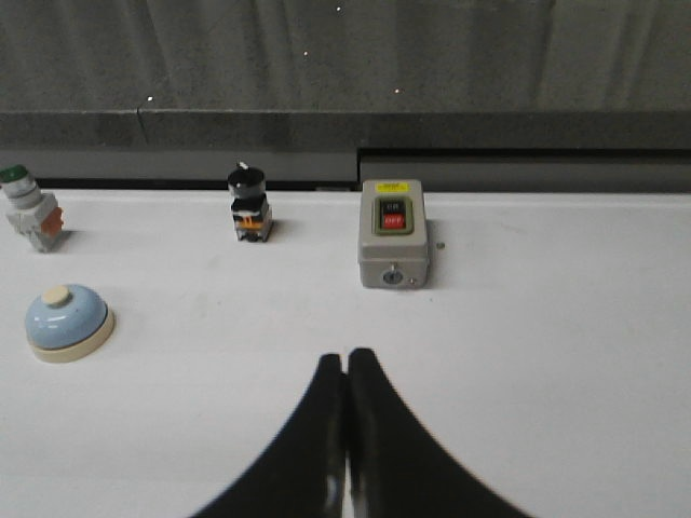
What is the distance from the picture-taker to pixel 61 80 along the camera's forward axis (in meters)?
0.61

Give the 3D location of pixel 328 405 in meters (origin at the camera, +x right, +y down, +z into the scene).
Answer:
(-0.002, 0.026, 0.088)

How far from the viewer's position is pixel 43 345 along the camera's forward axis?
408 millimetres

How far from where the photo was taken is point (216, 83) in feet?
1.95

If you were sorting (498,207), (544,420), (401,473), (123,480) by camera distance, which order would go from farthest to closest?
1. (498,207)
2. (544,420)
3. (123,480)
4. (401,473)

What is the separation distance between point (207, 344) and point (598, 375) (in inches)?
11.57

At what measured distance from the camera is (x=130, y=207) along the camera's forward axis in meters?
0.58

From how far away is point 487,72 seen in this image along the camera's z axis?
0.60 metres

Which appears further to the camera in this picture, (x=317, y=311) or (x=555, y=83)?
(x=555, y=83)

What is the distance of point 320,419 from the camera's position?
84 mm

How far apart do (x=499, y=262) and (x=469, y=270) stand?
31mm

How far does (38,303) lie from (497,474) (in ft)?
1.16

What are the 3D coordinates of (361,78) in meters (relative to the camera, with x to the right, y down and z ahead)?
(0.021, -0.188, 0.596)

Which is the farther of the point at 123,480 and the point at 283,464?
the point at 123,480

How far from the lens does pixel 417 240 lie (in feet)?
1.44

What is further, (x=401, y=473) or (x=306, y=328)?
(x=306, y=328)

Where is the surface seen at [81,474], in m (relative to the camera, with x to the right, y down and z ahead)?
(-0.166, 0.145, 0.341)

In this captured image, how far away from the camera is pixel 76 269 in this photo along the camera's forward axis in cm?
50.3

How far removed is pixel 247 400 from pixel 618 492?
0.24m

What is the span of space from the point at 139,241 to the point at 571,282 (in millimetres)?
409

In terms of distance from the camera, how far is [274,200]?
0.58 m

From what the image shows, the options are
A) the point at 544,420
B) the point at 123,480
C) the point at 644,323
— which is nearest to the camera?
the point at 123,480

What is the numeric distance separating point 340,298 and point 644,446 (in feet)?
0.79
